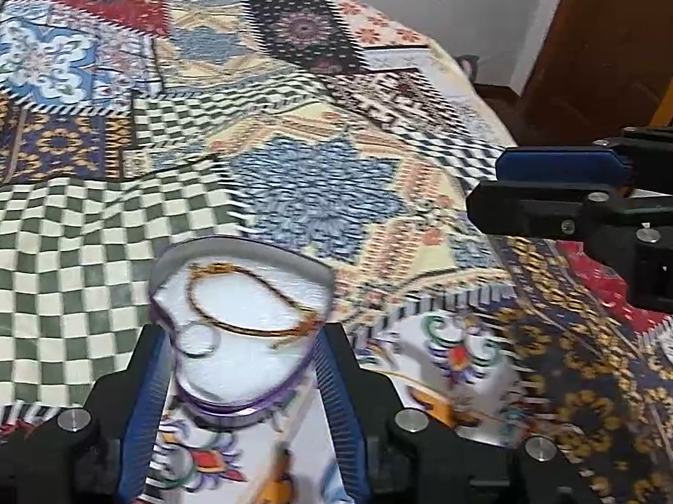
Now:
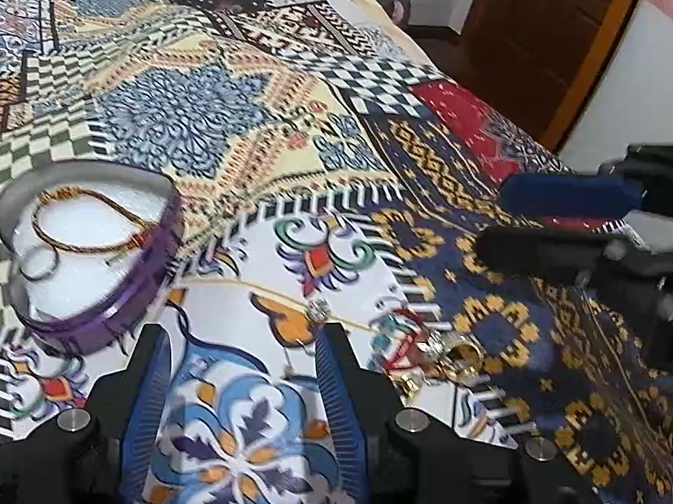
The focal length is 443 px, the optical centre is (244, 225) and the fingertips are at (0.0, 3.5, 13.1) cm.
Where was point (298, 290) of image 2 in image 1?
[444, 384]
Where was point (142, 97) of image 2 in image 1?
[275, 168]
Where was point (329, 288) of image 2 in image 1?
[467, 382]
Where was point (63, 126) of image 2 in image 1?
[197, 189]
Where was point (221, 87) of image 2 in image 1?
[351, 167]
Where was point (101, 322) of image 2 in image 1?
[266, 406]
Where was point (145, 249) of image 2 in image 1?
[310, 338]
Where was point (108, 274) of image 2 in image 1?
[272, 358]
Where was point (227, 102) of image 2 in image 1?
[359, 185]
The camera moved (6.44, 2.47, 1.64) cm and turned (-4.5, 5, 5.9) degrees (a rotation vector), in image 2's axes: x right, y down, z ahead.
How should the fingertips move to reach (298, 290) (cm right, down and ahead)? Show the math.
Same point in image 1: (444, 384)
Lens distortion: too large to triangulate
Estimated depth ≈ 19.0 cm
Right of the camera = (x - centre x) · depth / focal length = (298 - 244) · 19.0 / 443 = 2.3 cm
Down from the camera = (y - centre y) · depth / focal length = (290 - 225) · 19.0 / 443 = 2.8 cm
Offset = (right, down, depth) - fingertips = (2.3, 2.8, 19.0) - (0.0, 3.5, 13.1) = (2.3, -0.7, 5.9) cm
Is that point where the fingertips would close? no
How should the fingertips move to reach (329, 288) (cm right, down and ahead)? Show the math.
Same point in image 1: (467, 382)
Lens distortion: too large to triangulate
Estimated depth ≈ 19.3 cm
Right of the camera = (x - centre x) · depth / focal length = (329 - 244) · 19.3 / 443 = 3.7 cm
Down from the camera = (y - centre y) · depth / focal length = (288 - 225) · 19.3 / 443 = 2.7 cm
Offset = (right, down, depth) - fingertips = (3.7, 2.7, 19.3) - (0.0, 3.5, 13.1) = (3.7, -0.8, 6.2) cm
Is that point where the fingertips would close? no
